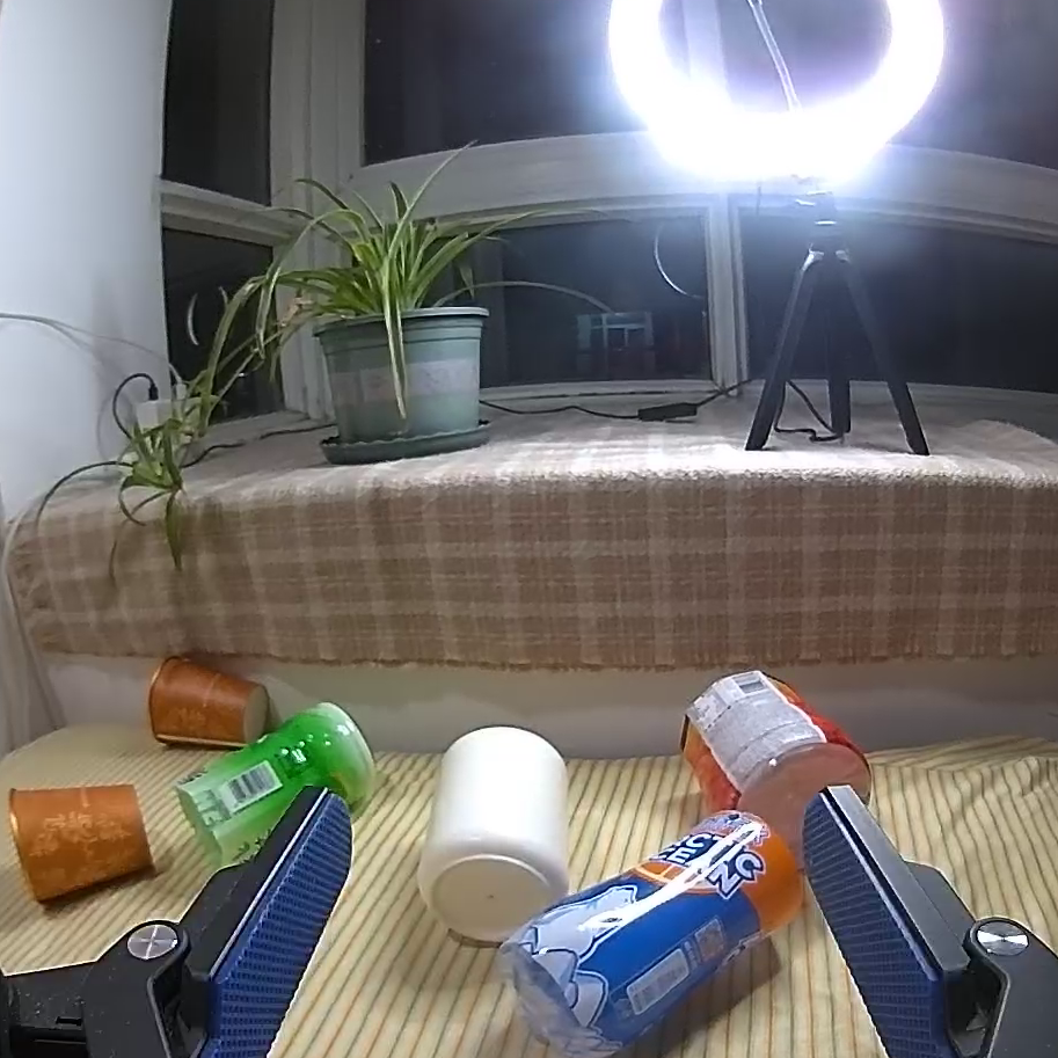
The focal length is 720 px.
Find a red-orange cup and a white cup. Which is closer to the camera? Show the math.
Red-orange cup: at (766, 745), depth ≈ 33.5 cm
White cup: at (496, 833), depth ≈ 30.5 cm
Compare the depths: 30.5 < 33.5
Closer: white cup
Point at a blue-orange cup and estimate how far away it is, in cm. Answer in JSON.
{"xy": [659, 934], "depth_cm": 25.1}
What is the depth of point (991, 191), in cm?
95.5
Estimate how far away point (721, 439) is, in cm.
52.8
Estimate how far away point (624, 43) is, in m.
0.438
